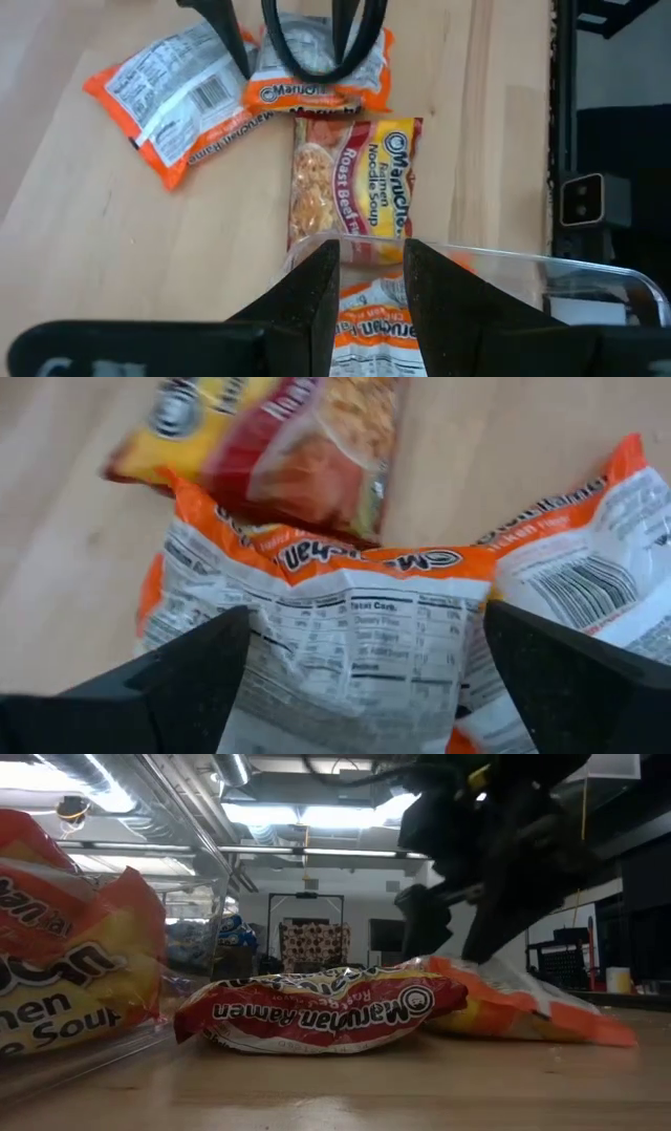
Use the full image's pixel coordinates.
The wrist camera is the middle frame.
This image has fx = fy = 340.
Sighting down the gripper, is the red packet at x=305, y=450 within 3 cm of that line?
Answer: Nope
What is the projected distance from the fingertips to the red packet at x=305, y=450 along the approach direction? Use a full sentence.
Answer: Measured along the approach axis, the fingertips are short of the red packet at x=305, y=450 by 54 mm.
